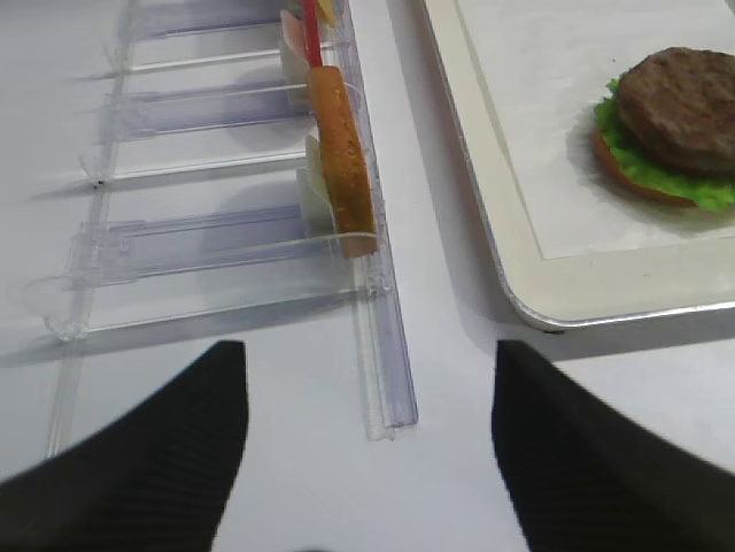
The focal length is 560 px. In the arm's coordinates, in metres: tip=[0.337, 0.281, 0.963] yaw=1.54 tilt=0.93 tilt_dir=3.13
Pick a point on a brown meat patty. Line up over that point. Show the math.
Brown meat patty: pixel (678, 97)
Spot straight below the gripper: (378, 505)
Gap right in the picture: about 0.187 m
Gap up in the picture: about 0.220 m
Picture right, in the arm's axes = (cos(yaw), sin(yaw)) = (cos(1.54), sin(1.54)) = (0.031, 1.000)
Picture up, in the arm's axes = (-sin(yaw), cos(yaw)) = (-1.000, 0.031)
Move = gap right * picture right + gap up * picture up = 0.187 * (0.031, 1.000) + 0.220 * (-1.000, 0.031) = (-0.214, 0.194) m
New position = tip + move = (0.337, 0.281) + (-0.214, 0.194) = (0.123, 0.475) m
Length of the move = sqrt((-0.214)^2 + 0.194^2) = 0.289 m
Lined up before the move (within 0.02 m)? 0.289 >= 0.02, so no
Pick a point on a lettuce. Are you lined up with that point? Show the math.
Lettuce: pixel (713, 194)
Spot straight below the gripper: (378, 505)
Gap right in the picture: about 0.199 m
Gap up in the picture: about 0.161 m
Picture right, in the arm's axes = (cos(yaw), sin(yaw)) = (cos(1.54), sin(1.54)) = (0.031, 1.000)
Picture up, in the arm's axes = (-sin(yaw), cos(yaw)) = (-1.000, 0.031)
Move = gap right * picture right + gap up * picture up = 0.199 * (0.031, 1.000) + 0.161 * (-1.000, 0.031) = (-0.155, 0.204) m
New position = tip + move = (0.337, 0.281) + (-0.155, 0.204) = (0.182, 0.485) m
Length of the move = sqrt((-0.155)^2 + 0.204^2) = 0.256 m
Lined up (within 0.02 m)? 0.256 >= 0.02, so no
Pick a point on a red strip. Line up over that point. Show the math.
Red strip: pixel (310, 17)
Spot straight below the gripper: (378, 505)
Gap right in the picture: about -0.036 m
Gap up in the picture: about 0.266 m
Picture right, in the arm's axes = (cos(yaw), sin(yaw)) = (cos(1.54), sin(1.54)) = (0.031, 1.000)
Picture up, in the arm's axes = (-sin(yaw), cos(yaw)) = (-1.000, 0.031)
Move = gap right * picture right + gap up * picture up = -0.036 * (0.031, 1.000) + 0.266 * (-1.000, 0.031) = (-0.267, -0.028) m
New position = tip + move = (0.337, 0.281) + (-0.267, -0.028) = (0.070, 0.253) m
Length of the move = sqrt((-0.267)^2 + (-0.028)^2) = 0.268 m
Lined up before the move (within 0.02 m)? 0.268 >= 0.02, so no
